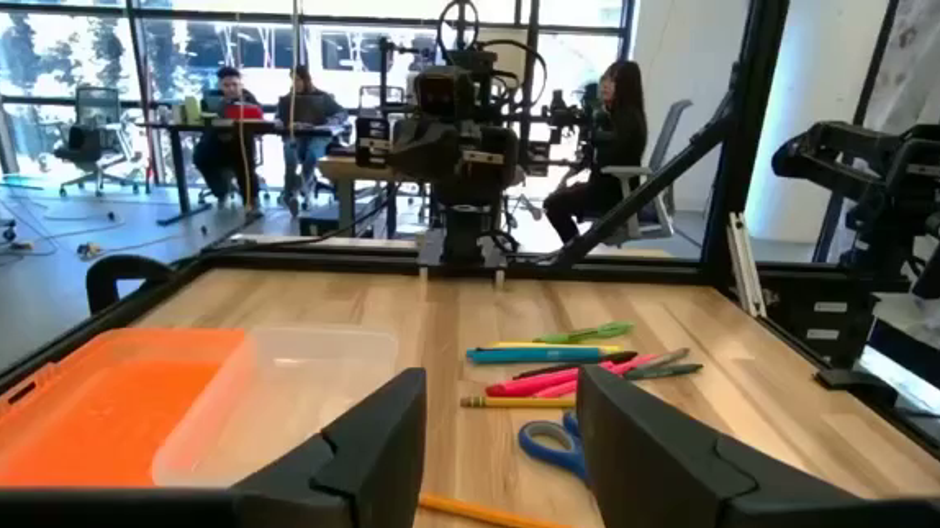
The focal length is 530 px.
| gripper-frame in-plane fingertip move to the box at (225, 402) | 189 mm to the left, 156 mm down. |
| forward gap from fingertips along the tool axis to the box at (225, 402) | 257 mm. |
